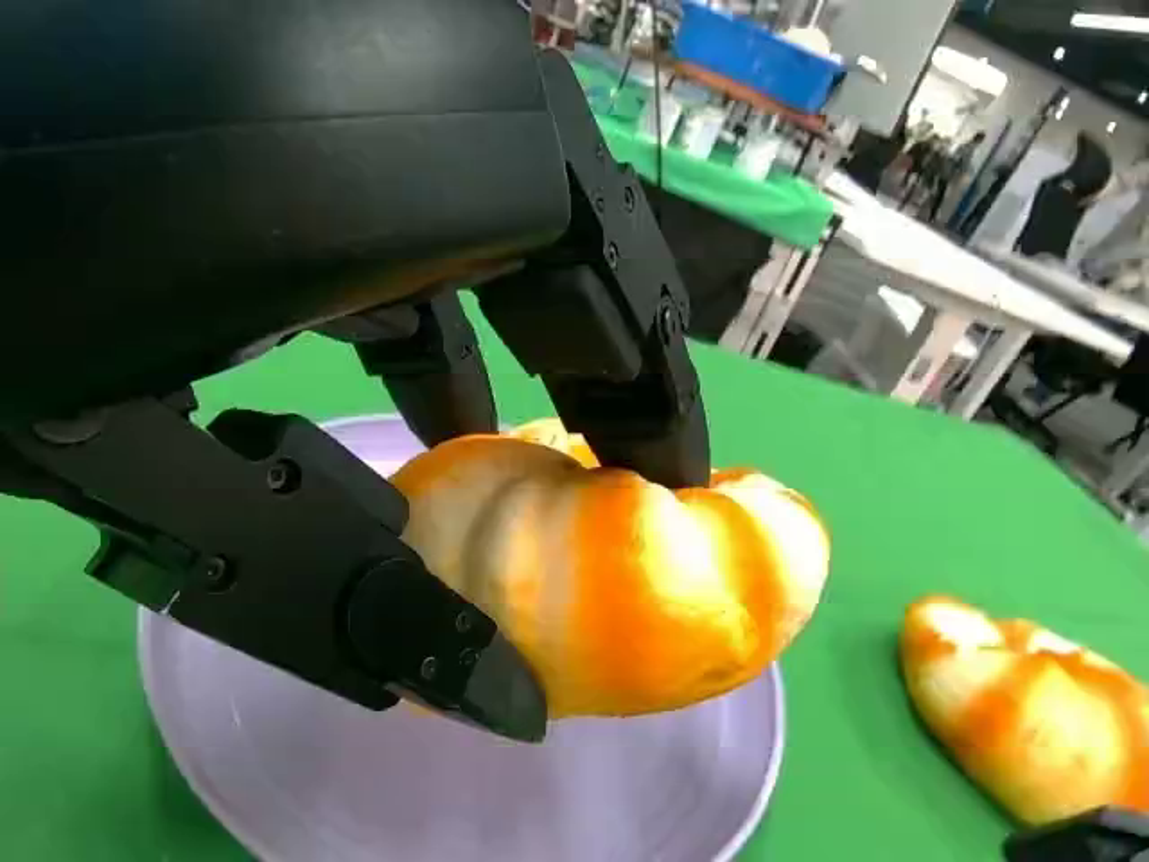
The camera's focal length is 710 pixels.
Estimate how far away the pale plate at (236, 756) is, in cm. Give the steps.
Real size ≈ 15.9 cm
Edge pixels: (161, 733), (772, 785)
Size in pixels = √((772 - 161)² + (785 - 733)²) = 613 px
Depth = focal length × real size / size in pixels = 710 × 15.9 / 613 = 18.4 cm
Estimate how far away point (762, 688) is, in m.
0.237
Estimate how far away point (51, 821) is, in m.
0.156
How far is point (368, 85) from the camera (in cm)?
6.6
